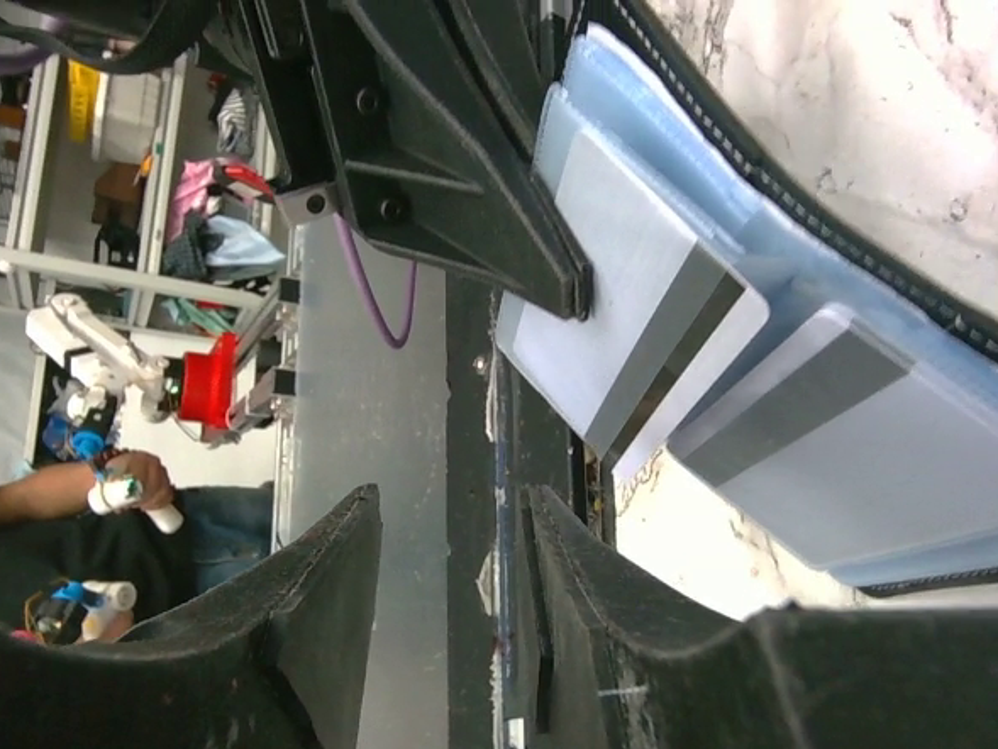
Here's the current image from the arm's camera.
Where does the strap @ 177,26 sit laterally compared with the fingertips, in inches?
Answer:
left 3.4
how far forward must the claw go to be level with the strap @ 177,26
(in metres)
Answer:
0.141
